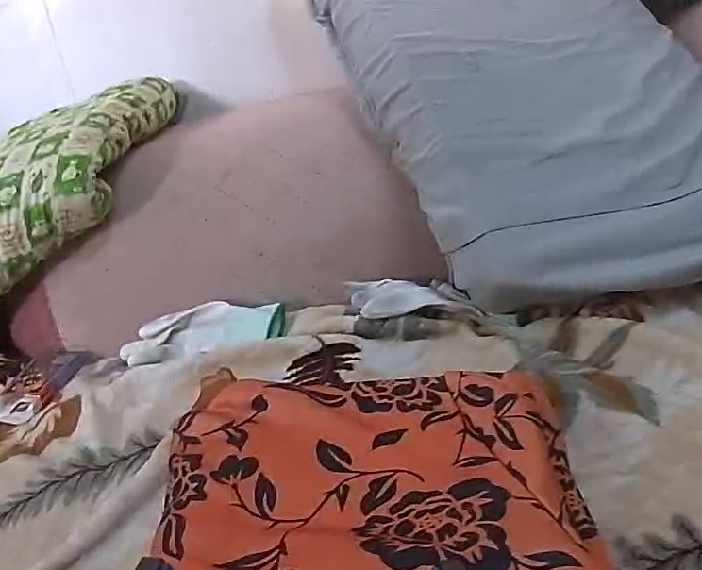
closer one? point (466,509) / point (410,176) point (466,509)
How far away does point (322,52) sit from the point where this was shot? 81.6 centimetres
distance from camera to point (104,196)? 57.6 centimetres
